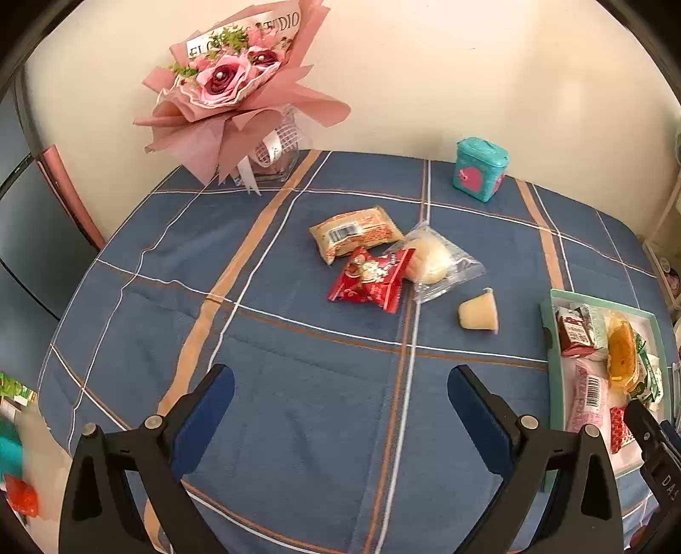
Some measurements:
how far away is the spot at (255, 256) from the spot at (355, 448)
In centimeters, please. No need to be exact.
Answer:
25 cm.
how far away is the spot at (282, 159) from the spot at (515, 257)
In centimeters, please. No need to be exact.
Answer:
41 cm.
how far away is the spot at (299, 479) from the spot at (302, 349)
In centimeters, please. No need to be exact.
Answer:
12 cm.
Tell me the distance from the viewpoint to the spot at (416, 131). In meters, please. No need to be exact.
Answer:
0.41 m.
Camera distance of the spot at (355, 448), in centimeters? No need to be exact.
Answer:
19 cm.
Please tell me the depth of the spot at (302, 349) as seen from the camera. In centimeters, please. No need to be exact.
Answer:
25 cm.
